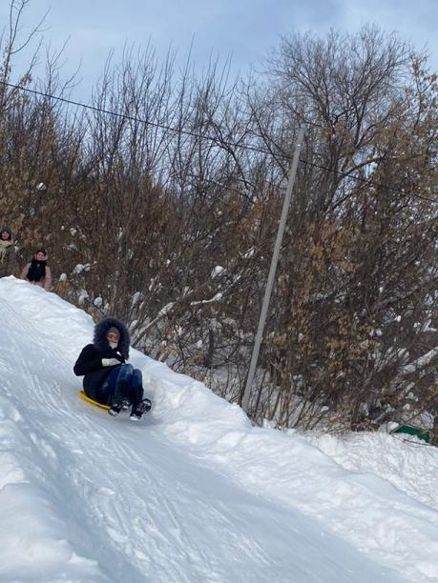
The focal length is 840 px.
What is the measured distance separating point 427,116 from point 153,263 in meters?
6.69

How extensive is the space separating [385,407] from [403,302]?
2175mm

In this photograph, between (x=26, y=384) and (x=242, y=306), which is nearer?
(x=26, y=384)

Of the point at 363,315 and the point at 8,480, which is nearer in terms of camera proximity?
the point at 8,480

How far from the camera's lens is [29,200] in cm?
1885

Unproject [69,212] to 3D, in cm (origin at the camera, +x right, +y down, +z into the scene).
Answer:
(-341, -178, 1934)

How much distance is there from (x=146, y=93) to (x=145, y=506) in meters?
14.5

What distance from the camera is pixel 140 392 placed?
28.7 ft

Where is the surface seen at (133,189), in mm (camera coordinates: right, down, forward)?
(-1801, -2135, 17872)

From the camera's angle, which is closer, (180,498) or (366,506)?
(180,498)

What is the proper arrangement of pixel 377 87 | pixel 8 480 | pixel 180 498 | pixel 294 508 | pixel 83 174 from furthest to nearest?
1. pixel 377 87
2. pixel 83 174
3. pixel 294 508
4. pixel 180 498
5. pixel 8 480

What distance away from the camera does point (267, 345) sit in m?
16.3

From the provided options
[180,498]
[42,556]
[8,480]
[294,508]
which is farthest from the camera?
[294,508]

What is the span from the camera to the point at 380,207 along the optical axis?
56.8 feet

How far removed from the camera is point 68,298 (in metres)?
18.1

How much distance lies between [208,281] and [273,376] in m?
2.80

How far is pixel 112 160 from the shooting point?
18.4 m

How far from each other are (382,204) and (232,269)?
3376 millimetres

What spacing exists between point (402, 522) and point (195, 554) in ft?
11.1

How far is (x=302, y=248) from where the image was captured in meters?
16.3

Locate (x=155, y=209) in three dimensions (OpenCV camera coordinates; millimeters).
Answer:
(-1339, -1713, 17814)

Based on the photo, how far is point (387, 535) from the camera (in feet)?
24.8

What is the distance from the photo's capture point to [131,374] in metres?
8.67
